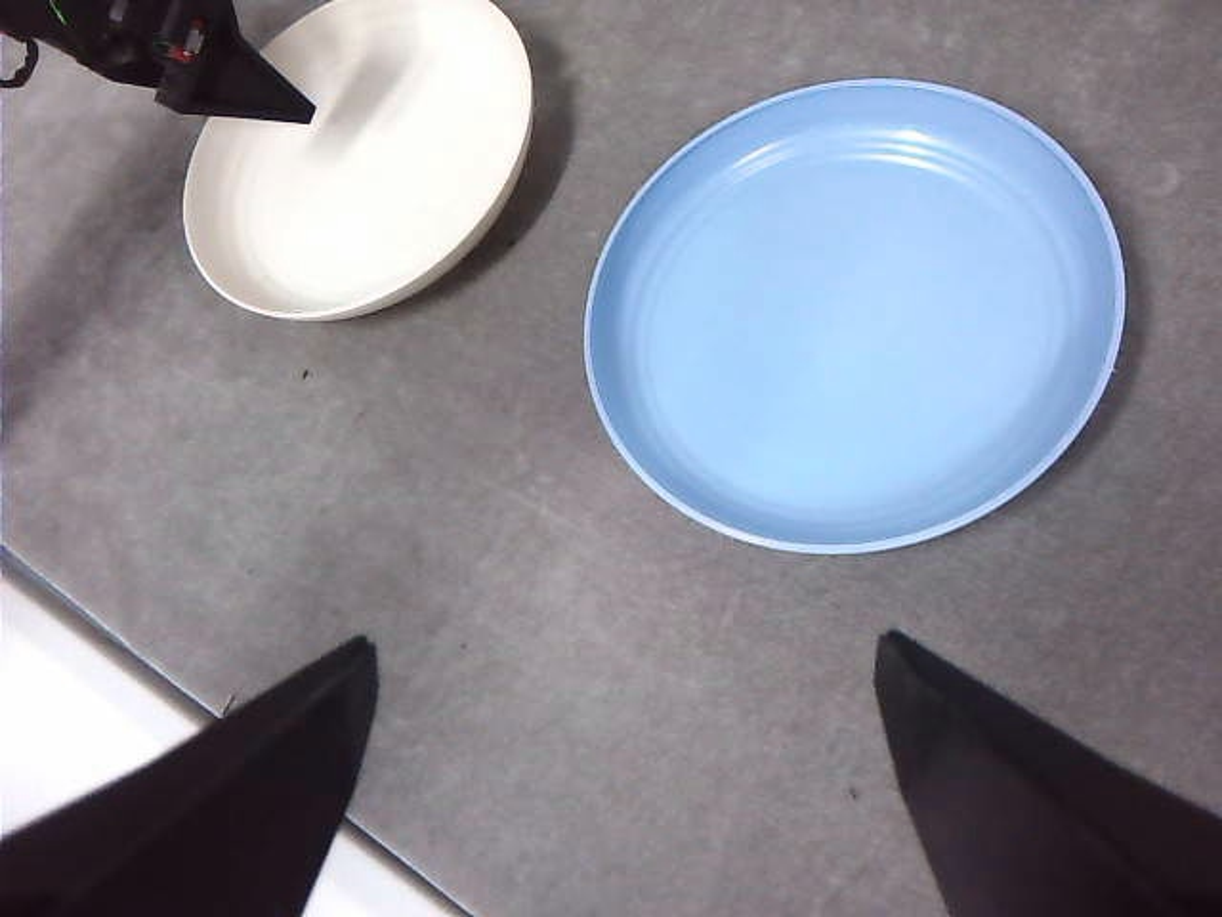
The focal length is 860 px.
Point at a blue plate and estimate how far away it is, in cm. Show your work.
Location: (858, 316)
Endpoints: (585, 316), (1123, 316)
Size in pixels = 1123 − 585 = 538 px
Actual size ≈ 19.9 cm
Depth = focal length × actual size ÷ size in pixels = 860 × 19.9 ÷ 538 = 31.8 cm
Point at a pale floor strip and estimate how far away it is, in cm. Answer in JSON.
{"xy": [77, 728], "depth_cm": 39.7}
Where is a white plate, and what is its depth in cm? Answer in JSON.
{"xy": [363, 165], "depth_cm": 45.9}
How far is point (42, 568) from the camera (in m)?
0.439
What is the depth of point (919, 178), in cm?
35.9
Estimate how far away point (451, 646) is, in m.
0.358
